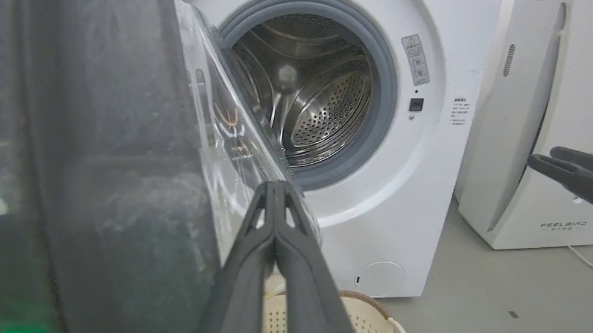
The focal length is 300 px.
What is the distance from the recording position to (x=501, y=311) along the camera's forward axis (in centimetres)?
69.3

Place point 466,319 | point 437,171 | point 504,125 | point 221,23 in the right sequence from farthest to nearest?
point 504,125 → point 466,319 → point 437,171 → point 221,23

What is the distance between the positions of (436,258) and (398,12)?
69.3cm

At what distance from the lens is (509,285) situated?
76.6 centimetres

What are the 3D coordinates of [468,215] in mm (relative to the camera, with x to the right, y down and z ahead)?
(567, 164, 987)

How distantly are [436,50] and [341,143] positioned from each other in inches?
8.58

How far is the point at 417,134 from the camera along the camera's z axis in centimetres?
53.7

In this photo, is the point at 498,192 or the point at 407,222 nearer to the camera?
the point at 407,222

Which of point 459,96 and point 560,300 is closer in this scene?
point 459,96

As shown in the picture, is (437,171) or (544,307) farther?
(544,307)

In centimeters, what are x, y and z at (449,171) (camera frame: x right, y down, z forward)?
(28.0, 0.9, 55.2)

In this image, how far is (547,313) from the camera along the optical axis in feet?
2.247

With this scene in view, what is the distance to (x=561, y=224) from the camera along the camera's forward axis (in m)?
0.834

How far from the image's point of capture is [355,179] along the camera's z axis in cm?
56.9

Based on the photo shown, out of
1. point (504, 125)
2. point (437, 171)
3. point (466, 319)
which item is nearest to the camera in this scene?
point (437, 171)

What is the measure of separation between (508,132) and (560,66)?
0.655 feet

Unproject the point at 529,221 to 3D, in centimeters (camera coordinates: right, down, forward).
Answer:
(64.9, 15.5, 82.6)

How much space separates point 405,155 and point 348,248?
0.732ft

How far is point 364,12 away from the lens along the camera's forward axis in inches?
17.70

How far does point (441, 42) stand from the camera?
1.495 feet

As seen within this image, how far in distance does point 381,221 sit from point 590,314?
590mm

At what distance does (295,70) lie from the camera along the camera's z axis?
84.1 cm

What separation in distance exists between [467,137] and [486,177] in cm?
46.6
